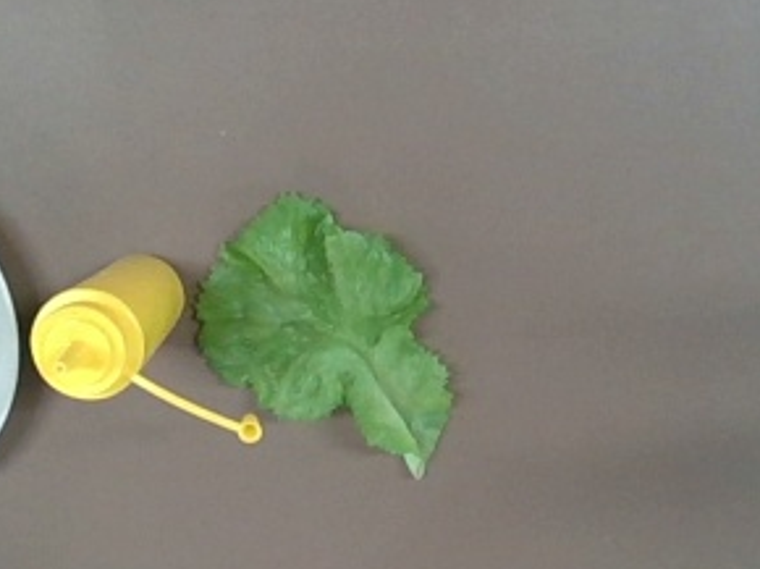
The yellow squeeze bottle at (103, 326) is not as close as the green lettuce leaf to which side edge of the photo, left or right?
right

To guide a person at the camera from the green lettuce leaf to the yellow squeeze bottle at (103, 326), do I say go left or right?
left

